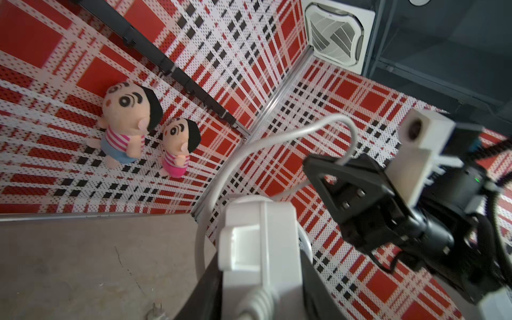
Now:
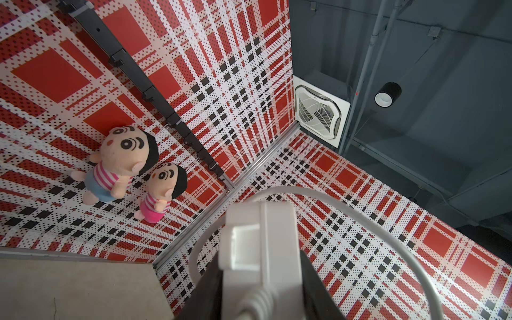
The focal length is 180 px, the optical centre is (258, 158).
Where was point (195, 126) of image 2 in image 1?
[194, 72]
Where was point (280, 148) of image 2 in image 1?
[293, 83]
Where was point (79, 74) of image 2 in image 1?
[47, 27]
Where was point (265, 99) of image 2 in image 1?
[267, 22]
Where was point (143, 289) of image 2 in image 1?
[186, 233]
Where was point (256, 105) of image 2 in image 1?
[257, 32]
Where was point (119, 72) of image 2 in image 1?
[89, 17]
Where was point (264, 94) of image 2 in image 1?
[265, 15]
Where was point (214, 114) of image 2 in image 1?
[211, 53]
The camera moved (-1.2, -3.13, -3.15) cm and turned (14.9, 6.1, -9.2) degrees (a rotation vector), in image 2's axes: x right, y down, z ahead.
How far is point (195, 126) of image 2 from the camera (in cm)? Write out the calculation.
In image 1: (194, 72)
Lens distortion: small, but non-square pixels can throw off triangulation
Depth: about 58.5 cm
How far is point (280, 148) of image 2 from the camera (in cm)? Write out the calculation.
In image 1: (293, 83)
Lens distortion: small
With the camera's turn undone = (293, 83) rotated by (-14.9, -6.1, 9.2) degrees = (279, 139)
Parallax in y = 139 - 148 = -9 px, too small to triangulate
Depth: about 98.3 cm
